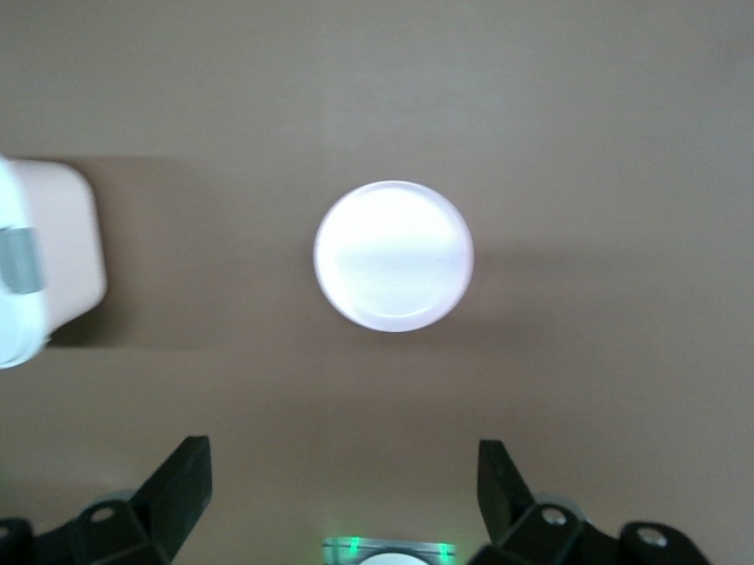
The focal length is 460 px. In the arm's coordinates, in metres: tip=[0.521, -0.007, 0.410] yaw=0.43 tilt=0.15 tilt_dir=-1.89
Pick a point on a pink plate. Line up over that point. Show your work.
Pink plate: at (395, 254)
Going straight down, the gripper lands at: (402, 258)
Gap right in the image ≈ -0.008 m
Gap up in the image ≈ 0.004 m
Image right, in the arm's axes = (cos(yaw), sin(yaw)) = (cos(0.43), sin(0.43)) = (0.909, 0.417)
Image up, in the arm's axes = (-sin(yaw), cos(yaw)) = (-0.417, 0.909)
Move = gap right · image right + gap up · image up = -0.008 · (0.909, 0.417) + 0.004 · (-0.417, 0.909) = (-0.009, 0.000) m
New position = tip + move = (0.521, -0.007) + (-0.009, 0.000) = (0.512, -0.007) m
Distance to move = √((-0.009)² + 0.000²) = 0.009 m
Lined up before the move (within 0.02 m)? 0.009 < 0.02, so yes
